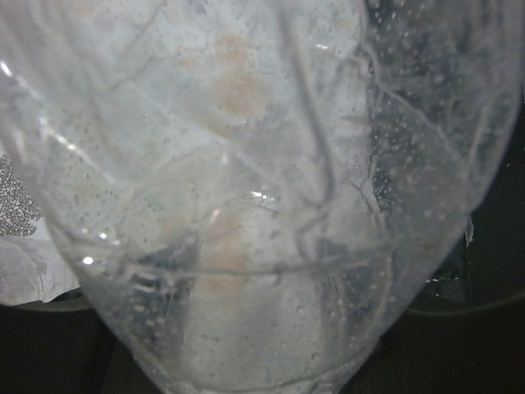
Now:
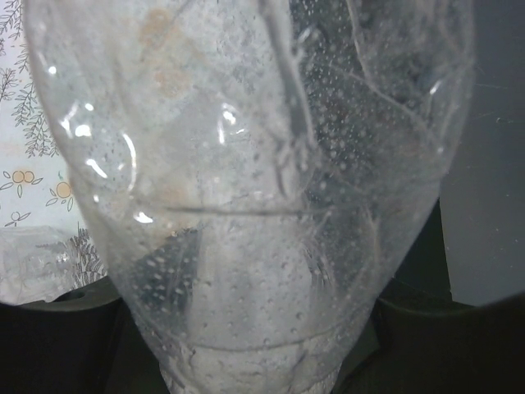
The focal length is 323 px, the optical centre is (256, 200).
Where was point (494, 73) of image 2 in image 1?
out of view
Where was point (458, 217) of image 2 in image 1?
out of view
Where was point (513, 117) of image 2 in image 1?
out of view
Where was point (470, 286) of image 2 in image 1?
out of view
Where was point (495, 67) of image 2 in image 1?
out of view
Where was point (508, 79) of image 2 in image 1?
out of view
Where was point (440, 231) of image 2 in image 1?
out of view
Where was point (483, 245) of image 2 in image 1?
out of view
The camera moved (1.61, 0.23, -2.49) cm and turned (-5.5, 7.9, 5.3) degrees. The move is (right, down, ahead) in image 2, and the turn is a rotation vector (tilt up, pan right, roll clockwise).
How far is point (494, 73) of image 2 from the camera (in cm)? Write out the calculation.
Match in image 1: out of view, so can't triangulate
Depth by eye: about 30.8 cm
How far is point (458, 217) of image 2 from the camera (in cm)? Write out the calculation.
Match in image 1: out of view, so can't triangulate
Depth by eye: about 29.2 cm
